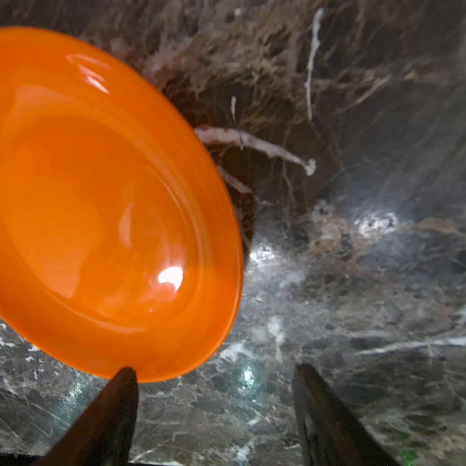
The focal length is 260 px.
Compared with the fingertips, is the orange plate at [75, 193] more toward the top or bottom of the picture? top
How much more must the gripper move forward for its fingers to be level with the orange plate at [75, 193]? 5.1cm
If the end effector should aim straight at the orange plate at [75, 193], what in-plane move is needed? 6.2cm to the left, 4.9cm up
